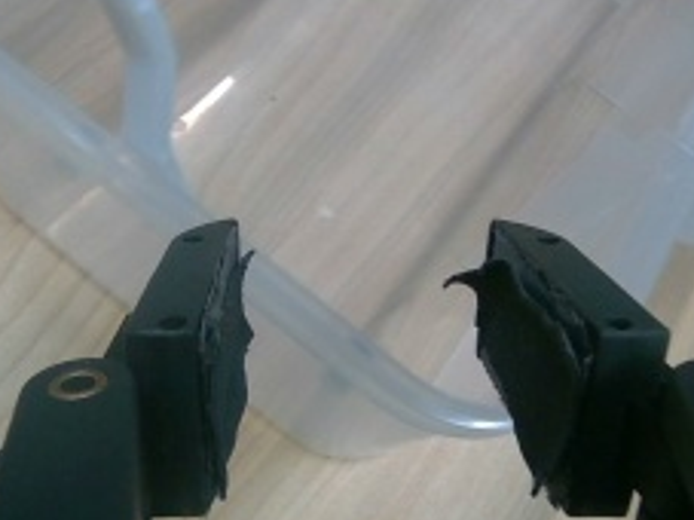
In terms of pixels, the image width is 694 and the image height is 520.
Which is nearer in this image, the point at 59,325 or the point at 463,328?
the point at 59,325

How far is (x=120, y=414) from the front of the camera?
0.068 metres

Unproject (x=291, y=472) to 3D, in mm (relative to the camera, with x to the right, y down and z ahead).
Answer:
(-18, 68, 210)

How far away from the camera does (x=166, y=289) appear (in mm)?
87

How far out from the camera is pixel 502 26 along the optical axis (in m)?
0.312

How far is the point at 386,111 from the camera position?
10.82 inches

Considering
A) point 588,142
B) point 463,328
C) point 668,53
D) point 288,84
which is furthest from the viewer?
point 668,53

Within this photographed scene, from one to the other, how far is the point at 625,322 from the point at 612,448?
1.6cm

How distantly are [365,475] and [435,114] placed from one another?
150 mm

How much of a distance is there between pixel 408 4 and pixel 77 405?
10.68 inches

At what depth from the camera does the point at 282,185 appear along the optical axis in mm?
248

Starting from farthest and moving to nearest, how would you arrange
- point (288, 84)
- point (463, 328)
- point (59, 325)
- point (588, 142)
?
point (588, 142)
point (288, 84)
point (463, 328)
point (59, 325)

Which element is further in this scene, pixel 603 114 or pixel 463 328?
pixel 603 114

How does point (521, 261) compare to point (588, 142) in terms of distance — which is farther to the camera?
point (588, 142)

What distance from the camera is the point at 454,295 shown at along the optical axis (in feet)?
0.822

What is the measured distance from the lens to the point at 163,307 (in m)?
0.083

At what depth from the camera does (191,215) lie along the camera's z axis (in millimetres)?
125

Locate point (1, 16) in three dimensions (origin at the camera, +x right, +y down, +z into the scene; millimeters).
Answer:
(-130, -91, 243)

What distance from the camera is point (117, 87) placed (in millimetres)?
245

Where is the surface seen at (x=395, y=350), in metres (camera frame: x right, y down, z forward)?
(0.017, 0.032, 0.236)

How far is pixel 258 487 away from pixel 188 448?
13.5 centimetres

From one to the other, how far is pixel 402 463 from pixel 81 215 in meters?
0.129
